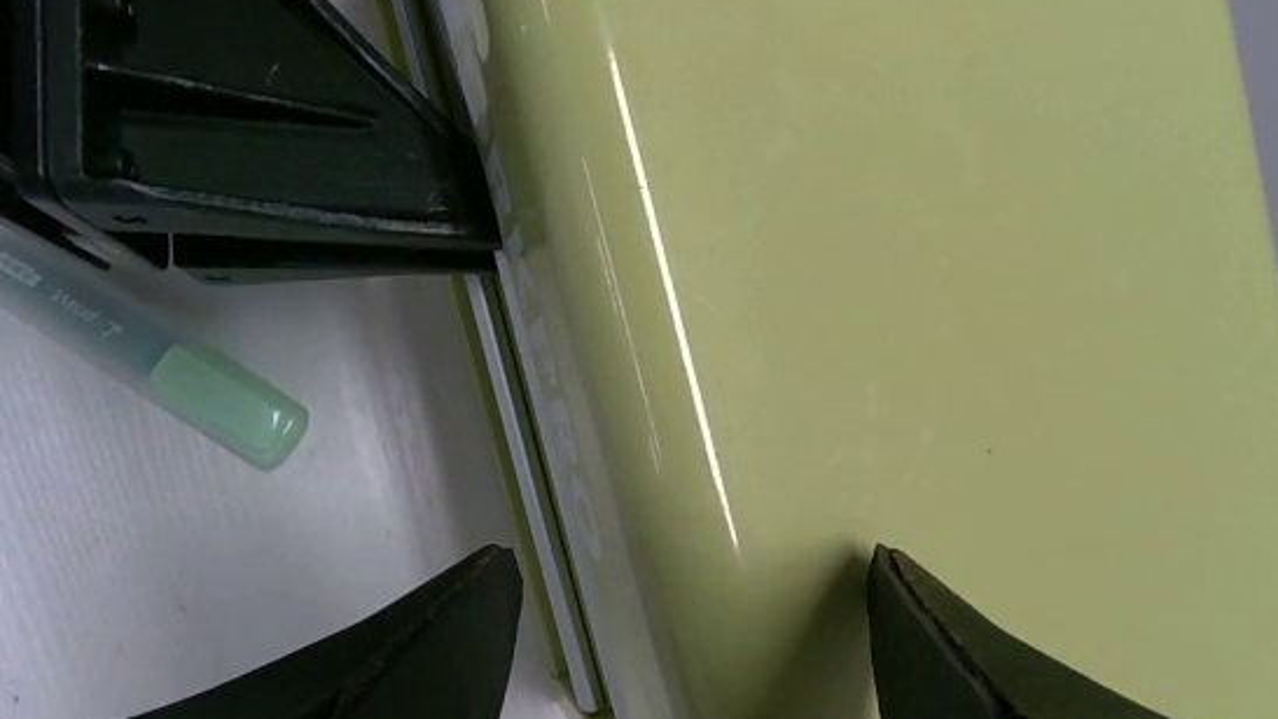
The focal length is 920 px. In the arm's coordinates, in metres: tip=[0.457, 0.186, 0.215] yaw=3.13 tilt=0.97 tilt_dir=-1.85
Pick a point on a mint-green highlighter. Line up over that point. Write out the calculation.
Mint-green highlighter: at (57, 292)
Where the gripper would land: (690, 570)
Gap right in the picture ~ -0.141 m
Gap up in the picture ~ 0.072 m
Picture right, in the arm's axes = (cos(yaw), sin(yaw)) = (cos(3.13), sin(3.13)) = (-1.000, 0.012)
Picture up, in the arm's axes = (-sin(yaw), cos(yaw)) = (-0.012, -1.000)
Move = gap right * picture right + gap up * picture up = -0.141 * (-1.000, 0.012) + 0.072 * (-0.012, -1.000) = (0.140, -0.074) m
New position = tip + move = (0.457, 0.186) + (0.140, -0.074) = (0.597, 0.112) m
Distance to move = sqrt(0.140**2 + (-0.074)**2) = 0.158 m
Already lined up (within 0.02 m)? 0.158 >= 0.02, so no
